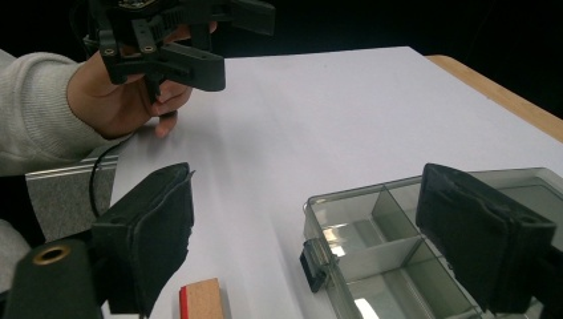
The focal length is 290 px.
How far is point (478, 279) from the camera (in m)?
0.071
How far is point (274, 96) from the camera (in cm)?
39.3
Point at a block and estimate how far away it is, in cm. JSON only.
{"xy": [202, 299], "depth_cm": 17.7}
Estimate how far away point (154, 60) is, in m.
0.181
